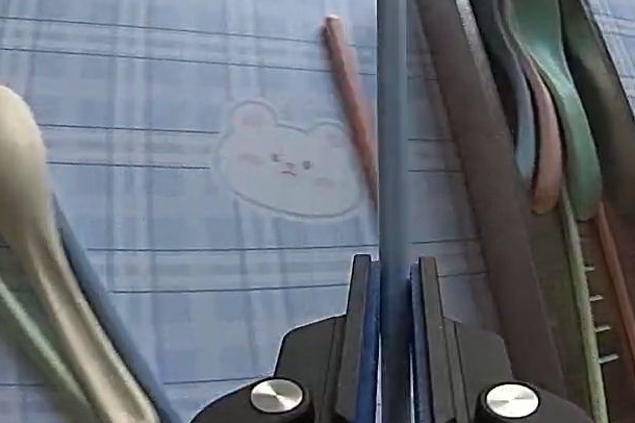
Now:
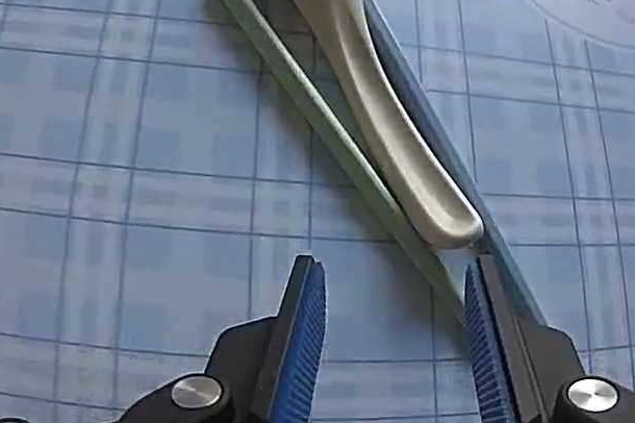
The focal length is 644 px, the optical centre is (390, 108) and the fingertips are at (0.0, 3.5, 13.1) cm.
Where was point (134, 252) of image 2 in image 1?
out of view
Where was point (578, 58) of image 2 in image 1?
[267, 239]
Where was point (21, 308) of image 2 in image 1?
out of view
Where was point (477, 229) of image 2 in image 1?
out of view
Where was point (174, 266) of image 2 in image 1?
out of view
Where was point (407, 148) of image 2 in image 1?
[94, 355]
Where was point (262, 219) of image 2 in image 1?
out of view
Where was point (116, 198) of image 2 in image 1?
out of view
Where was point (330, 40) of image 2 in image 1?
[26, 257]
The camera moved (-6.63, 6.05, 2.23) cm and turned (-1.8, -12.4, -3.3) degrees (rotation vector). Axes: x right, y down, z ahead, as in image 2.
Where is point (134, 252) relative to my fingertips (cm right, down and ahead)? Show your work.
In image 1: out of view, so can't triangulate
Depth by eye ≈ 15.9 cm
Right of the camera ≈ -6.8 cm
Down from the camera ≈ 3.9 cm
Offset = (right, down, depth) - fingertips = (-6.8, 3.9, 15.9) - (0.0, 3.5, 13.1) = (-6.8, 0.4, 2.8) cm
Is that point where the fingertips would close? no
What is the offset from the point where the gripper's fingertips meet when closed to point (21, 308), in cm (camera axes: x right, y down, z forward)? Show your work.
In image 1: out of view, so can't triangulate
Depth by eye ≈ 14.3 cm
Right of the camera ≈ -9.7 cm
Down from the camera ≈ 5.3 cm
Offset = (right, down, depth) - fingertips = (-9.7, 5.3, 14.3) - (0.0, 3.5, 13.1) = (-9.7, 1.8, 1.2) cm
Is that point where the fingertips would close? no
